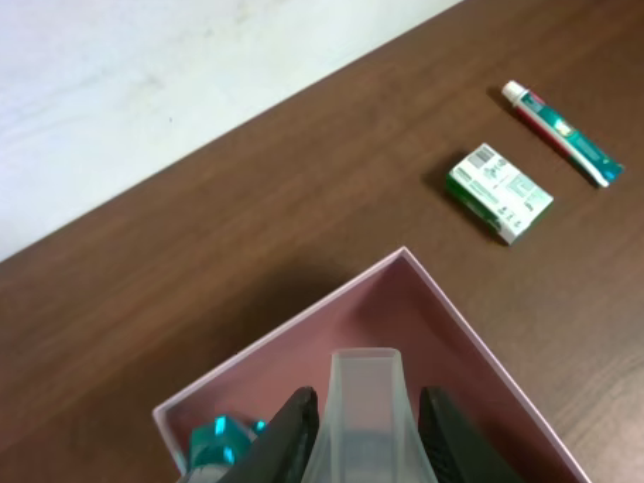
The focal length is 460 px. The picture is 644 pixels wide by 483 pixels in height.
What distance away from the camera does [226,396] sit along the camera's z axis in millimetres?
368

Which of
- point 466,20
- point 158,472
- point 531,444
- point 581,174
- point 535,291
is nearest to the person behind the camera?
point 531,444

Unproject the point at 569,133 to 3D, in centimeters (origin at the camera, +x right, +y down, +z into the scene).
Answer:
(25.1, -11.0, 43.9)

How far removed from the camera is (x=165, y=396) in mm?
377

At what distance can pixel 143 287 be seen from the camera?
16.36 inches

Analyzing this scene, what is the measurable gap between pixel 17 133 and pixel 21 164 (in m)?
0.032

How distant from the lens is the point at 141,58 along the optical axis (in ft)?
1.209

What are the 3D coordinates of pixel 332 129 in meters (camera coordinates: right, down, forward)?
(0.012, -0.117, 0.481)

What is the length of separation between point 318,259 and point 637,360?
0.292 m

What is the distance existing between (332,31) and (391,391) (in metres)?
0.449

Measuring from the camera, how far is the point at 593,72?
0.494 meters

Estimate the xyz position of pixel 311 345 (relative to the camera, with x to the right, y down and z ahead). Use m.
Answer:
(-0.008, 0.087, 0.387)

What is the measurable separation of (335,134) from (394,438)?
0.424 m

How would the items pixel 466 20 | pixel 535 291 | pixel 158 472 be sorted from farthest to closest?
1. pixel 466 20
2. pixel 535 291
3. pixel 158 472

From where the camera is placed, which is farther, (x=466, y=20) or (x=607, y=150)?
(x=466, y=20)

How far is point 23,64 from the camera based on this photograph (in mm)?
322

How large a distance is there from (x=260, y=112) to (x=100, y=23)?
0.610ft

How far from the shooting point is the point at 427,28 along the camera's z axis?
53.3 cm

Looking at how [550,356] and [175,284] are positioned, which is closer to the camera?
[550,356]

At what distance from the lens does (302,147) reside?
1.553 ft

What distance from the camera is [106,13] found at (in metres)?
0.326

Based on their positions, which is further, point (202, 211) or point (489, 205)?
point (202, 211)

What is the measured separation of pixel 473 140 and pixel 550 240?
13.0 centimetres
